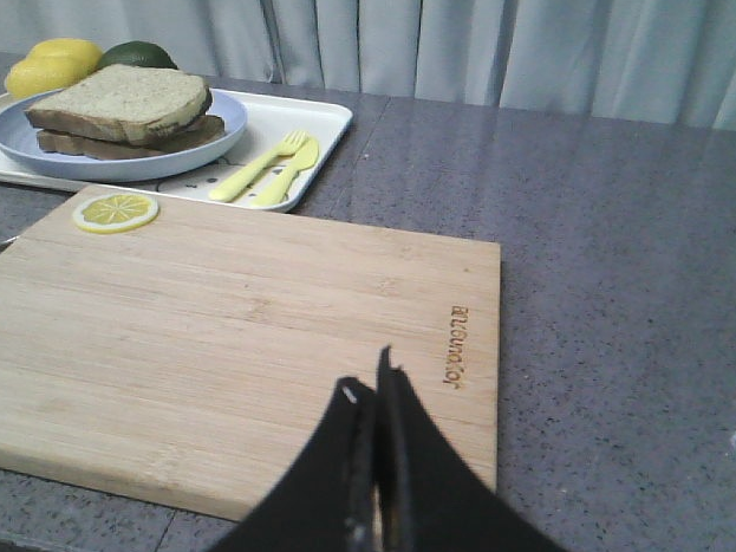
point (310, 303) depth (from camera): 357 millimetres
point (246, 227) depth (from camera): 427 millimetres
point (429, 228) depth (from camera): 473 millimetres
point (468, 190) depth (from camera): 534 millimetres
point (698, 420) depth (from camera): 320 millimetres
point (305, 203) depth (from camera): 498 millimetres
